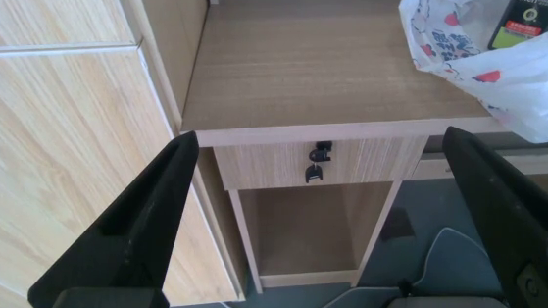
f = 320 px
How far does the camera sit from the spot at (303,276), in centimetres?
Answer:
About 88.3 centimetres
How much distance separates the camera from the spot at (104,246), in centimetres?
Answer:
About 7.8 centimetres
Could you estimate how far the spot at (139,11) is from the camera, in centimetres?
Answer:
About 29.8 centimetres
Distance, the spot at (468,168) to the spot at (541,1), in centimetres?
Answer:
About 46.8 centimetres
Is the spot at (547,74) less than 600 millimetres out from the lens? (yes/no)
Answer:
Yes
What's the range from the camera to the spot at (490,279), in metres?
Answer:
About 0.968 metres
